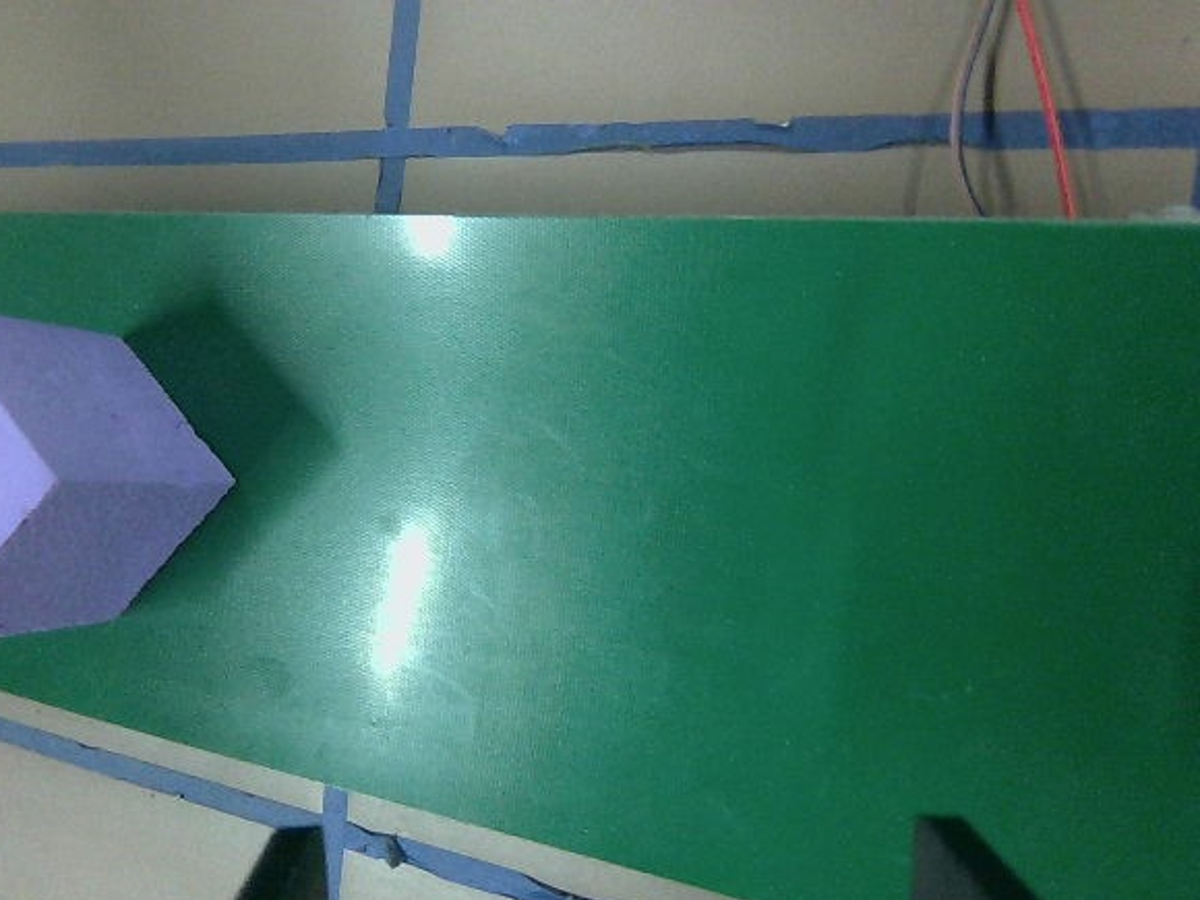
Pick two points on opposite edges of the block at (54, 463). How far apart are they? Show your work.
Real span ≈ 8.0 cm
Edge pixels: (54, 325), (54, 627)
Span in pixels = 627 − 325 = 302 px
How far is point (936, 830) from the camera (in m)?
0.138
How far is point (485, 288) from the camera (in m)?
0.234
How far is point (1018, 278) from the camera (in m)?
0.190
